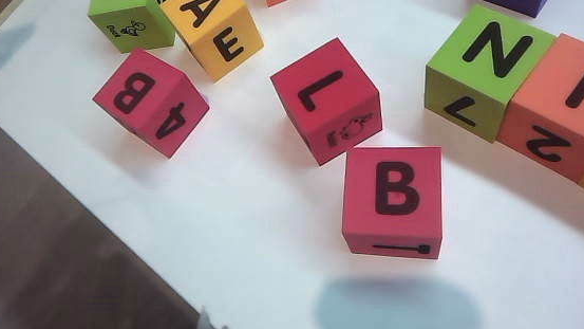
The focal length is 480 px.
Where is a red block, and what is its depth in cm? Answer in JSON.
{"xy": [393, 184], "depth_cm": 26.0}
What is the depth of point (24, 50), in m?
0.461
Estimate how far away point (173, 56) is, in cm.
40.7
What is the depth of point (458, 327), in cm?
27.0
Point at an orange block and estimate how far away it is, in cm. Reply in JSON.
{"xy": [547, 126], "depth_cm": 25.7}
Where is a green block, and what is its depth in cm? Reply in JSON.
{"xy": [486, 59], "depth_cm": 27.4}
